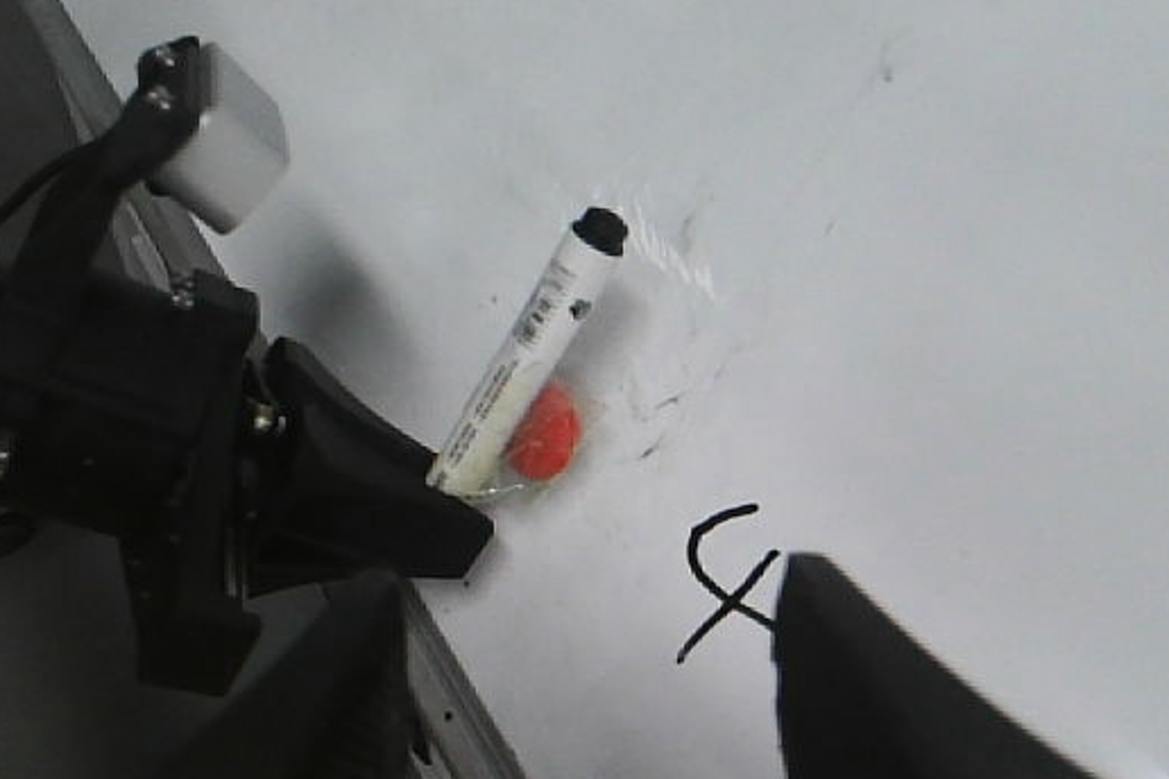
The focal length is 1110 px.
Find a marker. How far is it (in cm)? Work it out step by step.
Location: (583, 261)
Edge pixels: (449, 493), (612, 213)
Size in the image = sqrt((612 - 449)^2 + (493 - 213)^2) = 324 px
Actual size: about 9.0 cm
Distance from the camera = focal length * actual size / size in the image = 1110 * 9.0 / 324 = 30.8 cm
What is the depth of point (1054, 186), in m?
0.276
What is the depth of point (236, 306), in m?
0.275
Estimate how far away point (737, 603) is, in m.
0.299
